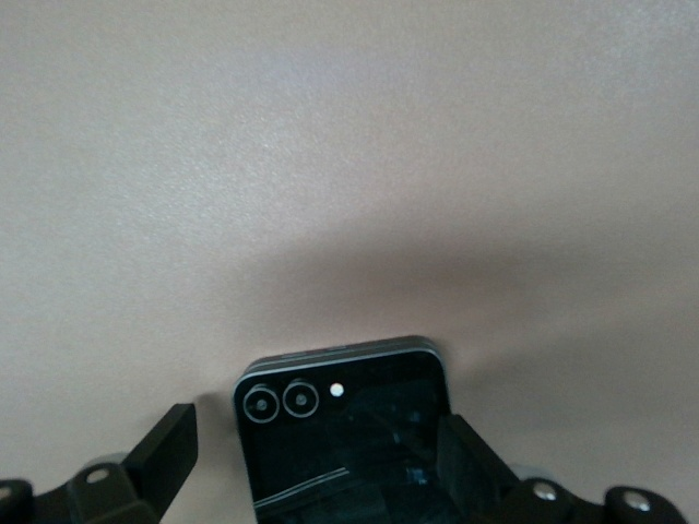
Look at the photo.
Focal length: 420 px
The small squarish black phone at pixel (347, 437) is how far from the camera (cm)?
14.8 centimeters
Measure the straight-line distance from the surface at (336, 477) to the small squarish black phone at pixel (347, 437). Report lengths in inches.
0.6 inches
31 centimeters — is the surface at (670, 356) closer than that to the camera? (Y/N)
Y
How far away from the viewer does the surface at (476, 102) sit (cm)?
14.4 centimeters
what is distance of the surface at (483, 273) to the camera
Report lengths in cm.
15.0 centimeters
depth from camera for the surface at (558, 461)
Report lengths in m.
0.156 meters
